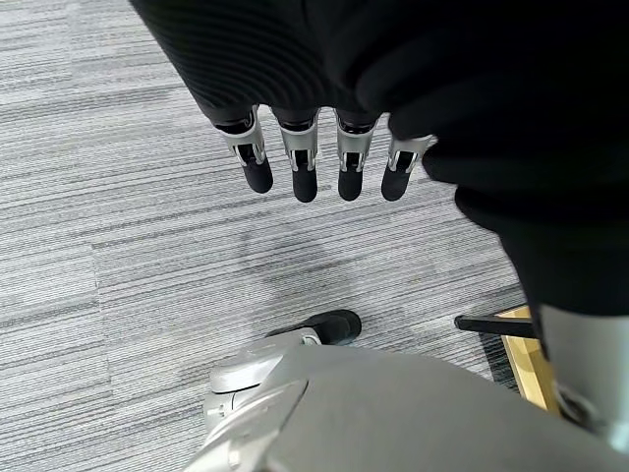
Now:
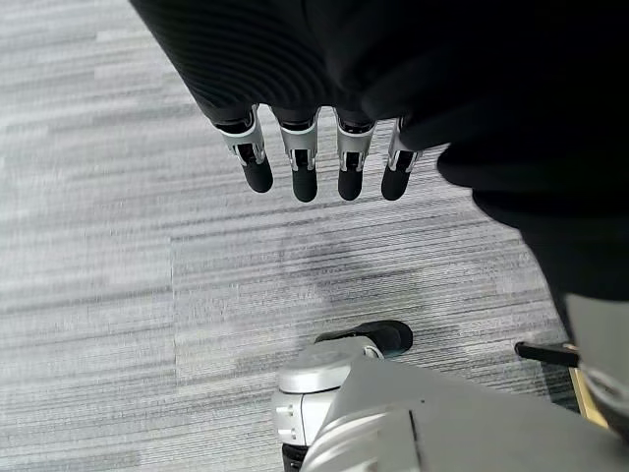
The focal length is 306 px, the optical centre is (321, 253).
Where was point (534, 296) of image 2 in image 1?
[468, 272]
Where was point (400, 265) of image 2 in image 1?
[345, 254]
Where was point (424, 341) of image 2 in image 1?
[372, 326]
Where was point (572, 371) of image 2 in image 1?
[504, 337]
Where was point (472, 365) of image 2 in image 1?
[417, 343]
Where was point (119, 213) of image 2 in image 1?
[27, 222]
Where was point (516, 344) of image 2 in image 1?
[455, 318]
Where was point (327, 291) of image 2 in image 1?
[274, 287]
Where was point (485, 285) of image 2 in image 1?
[424, 266]
